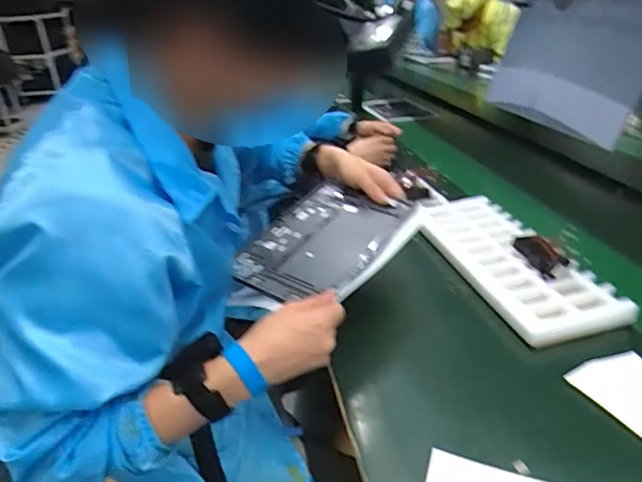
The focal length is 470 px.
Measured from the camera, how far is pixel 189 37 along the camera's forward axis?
631 mm

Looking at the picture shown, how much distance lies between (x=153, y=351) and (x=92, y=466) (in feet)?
0.375

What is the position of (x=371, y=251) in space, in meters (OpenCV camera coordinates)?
(0.068, 0.014, 0.628)

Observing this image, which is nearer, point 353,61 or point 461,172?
point 353,61

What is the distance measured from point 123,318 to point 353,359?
0.935ft

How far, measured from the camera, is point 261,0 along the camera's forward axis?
0.466 m

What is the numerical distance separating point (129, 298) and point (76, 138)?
0.514 feet

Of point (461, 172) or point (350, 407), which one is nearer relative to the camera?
point (350, 407)

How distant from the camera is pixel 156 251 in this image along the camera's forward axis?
441mm

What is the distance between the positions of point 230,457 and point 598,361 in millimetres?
491

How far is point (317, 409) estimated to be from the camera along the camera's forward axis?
42.02 inches

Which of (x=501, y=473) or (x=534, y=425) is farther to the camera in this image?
(x=534, y=425)

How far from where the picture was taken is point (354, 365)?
0.586 m

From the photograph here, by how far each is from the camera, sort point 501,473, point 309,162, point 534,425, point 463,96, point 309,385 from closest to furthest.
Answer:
1. point 501,473
2. point 534,425
3. point 309,162
4. point 309,385
5. point 463,96

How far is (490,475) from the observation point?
0.439m

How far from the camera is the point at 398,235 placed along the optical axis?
635mm

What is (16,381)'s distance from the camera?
41.5 cm

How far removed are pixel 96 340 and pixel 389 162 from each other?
2.777 feet

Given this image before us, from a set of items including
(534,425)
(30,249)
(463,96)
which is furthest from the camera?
(463,96)

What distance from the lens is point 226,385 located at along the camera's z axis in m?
0.476

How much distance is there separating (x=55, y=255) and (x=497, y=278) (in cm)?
54.4

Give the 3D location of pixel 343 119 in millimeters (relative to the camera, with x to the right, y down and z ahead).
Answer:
(65, -349, 1362)

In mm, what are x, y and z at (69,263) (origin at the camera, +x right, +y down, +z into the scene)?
(-212, 19, 403)
